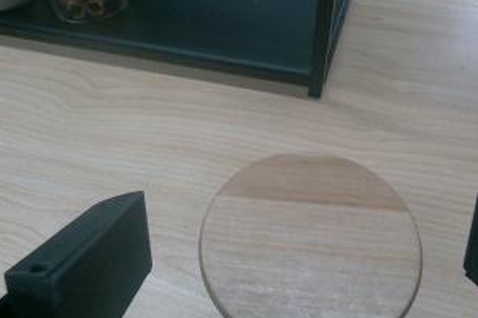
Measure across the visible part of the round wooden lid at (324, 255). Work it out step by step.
Actual size ≈ 6.4 cm
Endpoints: (200, 255), (420, 255)
Size in the image = 420 - 200 = 220 px
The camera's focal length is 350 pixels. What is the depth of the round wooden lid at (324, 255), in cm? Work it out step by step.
Depth = focal length × actual size / size in the image = 350 × 6.4 / 220 = 10.2 cm
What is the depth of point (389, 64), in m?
0.291
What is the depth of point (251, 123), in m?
0.253
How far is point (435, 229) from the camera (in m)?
0.201
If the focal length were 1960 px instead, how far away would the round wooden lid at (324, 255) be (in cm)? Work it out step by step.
Depth = focal length × actual size / size in the image = 1960 × 6.4 / 220 = 57.0 cm
